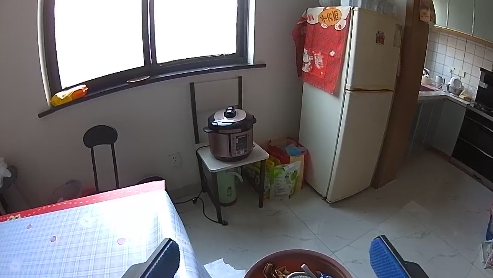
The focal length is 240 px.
Q1. Which side of the image, right or left, is nearer to the fridge at x=343, y=127?
A1. Right

Q2. If you subtract the horizontal image position of the pressure cooker at x=228, y=129 from that of the black stool at x=101, y=134, measured from the left edge, is the result positive?
A2. No

Q3. To carry the pressure cooker at x=228, y=129 over to the black stool at x=101, y=134, should the arm head toward the left side of the frame?
A3. Yes

